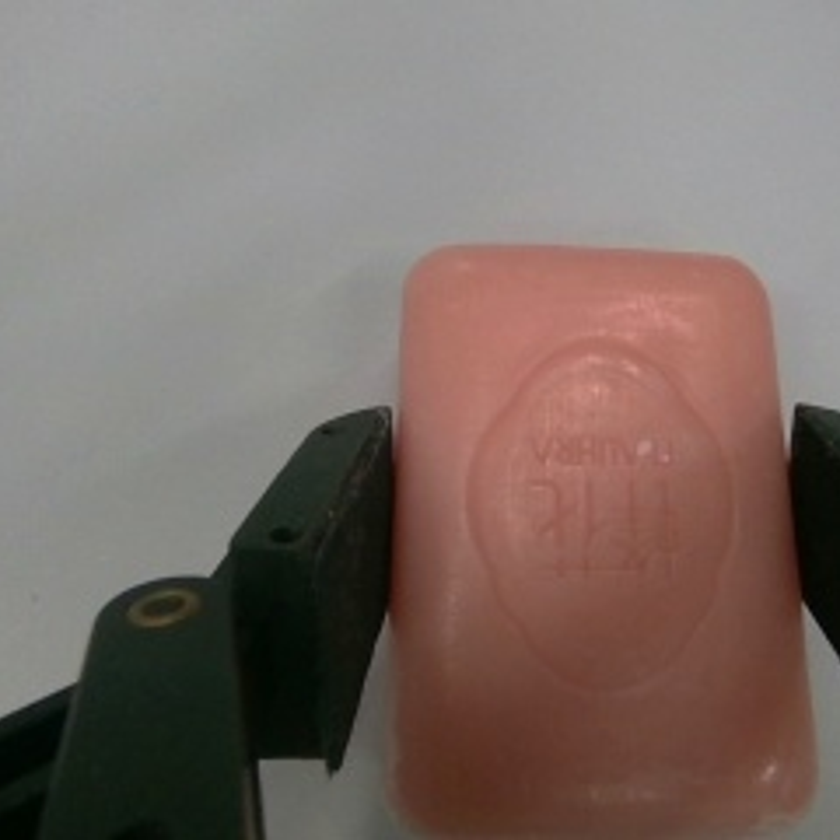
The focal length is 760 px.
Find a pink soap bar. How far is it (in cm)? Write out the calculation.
Location: (600, 691)
Edge pixels: (397, 540), (789, 540)
Size in pixels = 789 - 397 = 392 px
Physical size ≈ 4.5 cm
Distance from the camera = focal length × physical size / size in pixels = 760 × 4.5 / 392 = 8.7 cm
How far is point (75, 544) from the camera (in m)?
0.118
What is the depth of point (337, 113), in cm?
14.2
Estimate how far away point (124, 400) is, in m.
0.125
